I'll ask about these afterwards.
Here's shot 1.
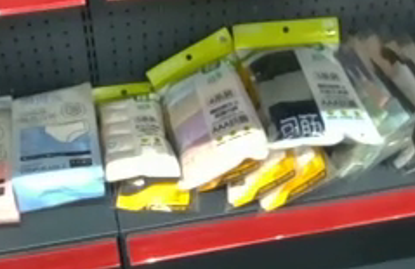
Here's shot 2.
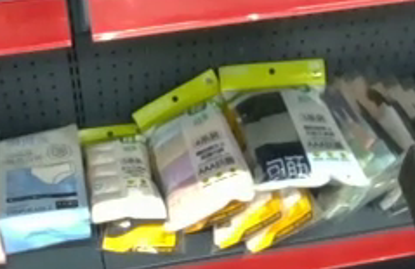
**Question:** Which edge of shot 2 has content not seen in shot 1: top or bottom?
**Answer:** top

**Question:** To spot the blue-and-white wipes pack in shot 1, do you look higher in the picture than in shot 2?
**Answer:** yes

